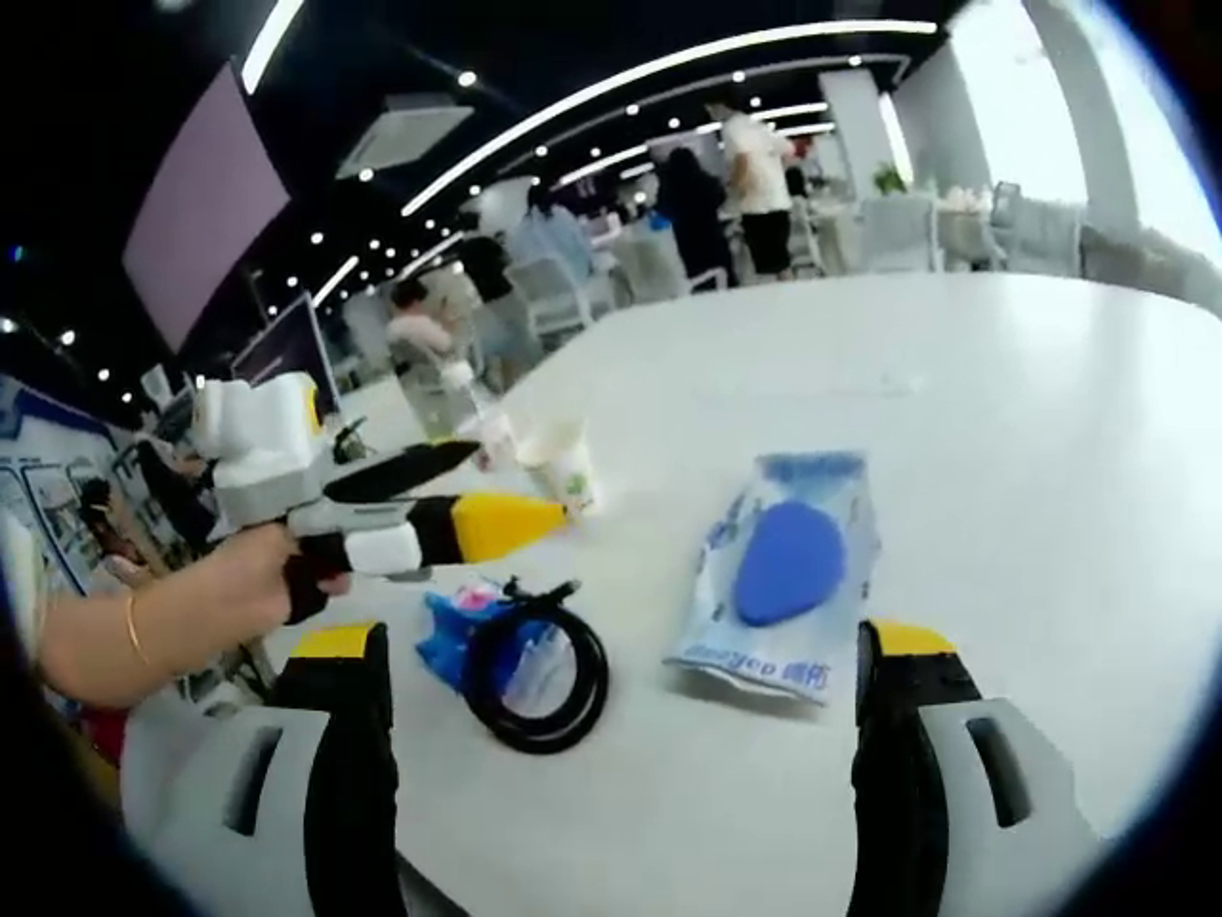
If the curved strip light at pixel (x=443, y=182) stays put, does the cup need a nudge closer to the camera or farther from the camera to meet it?
(A) farther
(B) closer
A

Which way does the cup have to go in the picture to reach the curved strip light? Up or down?
(A) up
(B) down
A

Hey, quick question: would the cup be too wide for the gripper if the fingers open to 0.03 m?
(A) No
(B) Yes
B

